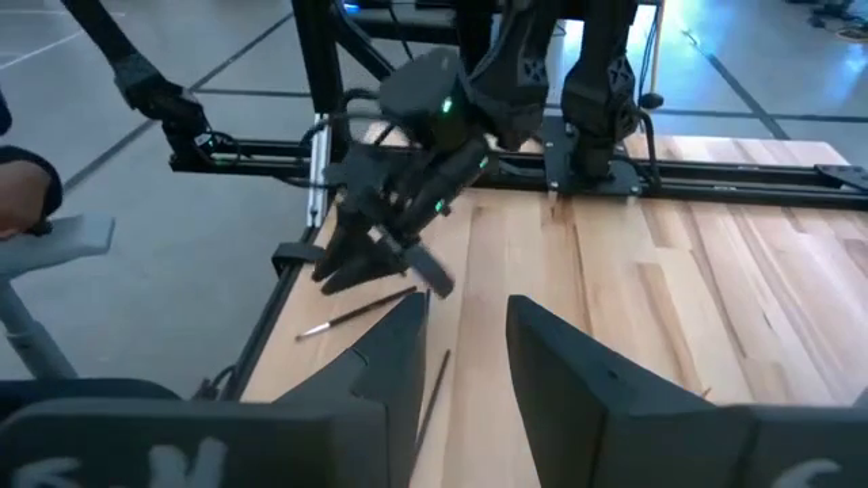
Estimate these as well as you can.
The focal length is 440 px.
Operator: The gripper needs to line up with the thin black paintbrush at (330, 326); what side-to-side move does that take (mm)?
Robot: left: 118 mm
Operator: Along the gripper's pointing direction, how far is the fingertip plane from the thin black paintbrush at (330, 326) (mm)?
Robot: about 311 mm
